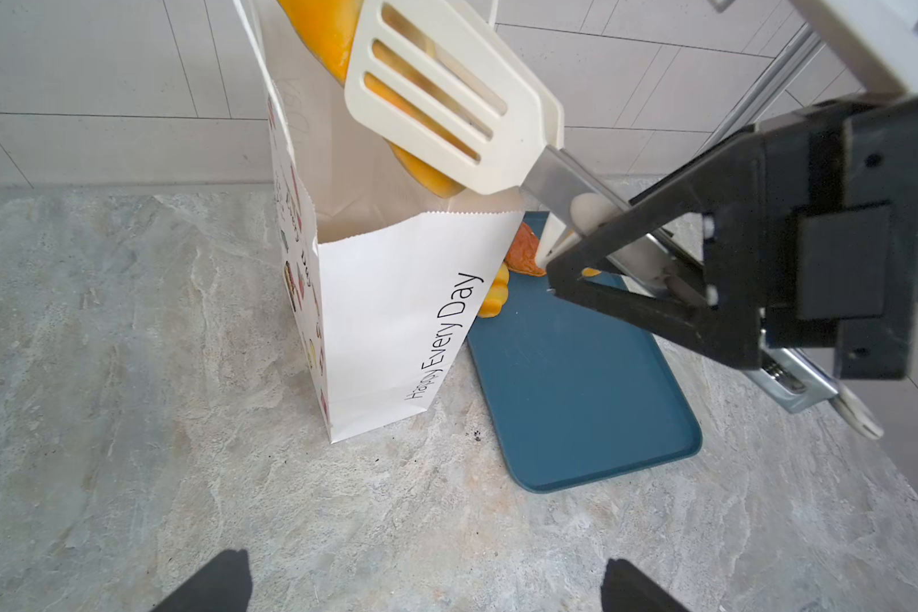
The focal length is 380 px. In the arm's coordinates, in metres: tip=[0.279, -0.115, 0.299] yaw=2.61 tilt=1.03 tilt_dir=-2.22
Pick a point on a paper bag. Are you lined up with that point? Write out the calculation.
Paper bag: pixel (390, 318)
Going straight down, the gripper lands at: (357, 595)
Error right in the picture ≈ -0.003 m
Error up in the picture ≈ 0.134 m
Picture right, in the arm's axes = (cos(yaw), sin(yaw)) = (cos(2.61), sin(2.61)) = (-0.862, 0.507)
Picture up, in the arm's axes = (-sin(yaw), cos(yaw)) = (-0.507, -0.862)
Move = error right × picture right + error up × picture up = -0.003 × (-0.862, 0.507) + 0.134 × (-0.507, -0.862) = (-0.065, -0.117) m
Target = tip + move = (0.279, -0.115) + (-0.065, -0.117) = (0.214, -0.232) m
Distance to move = √((-0.065)² + (-0.117)²) = 0.134 m
Lined up (within 0.02 m)? 0.134 ≥ 0.02, so no
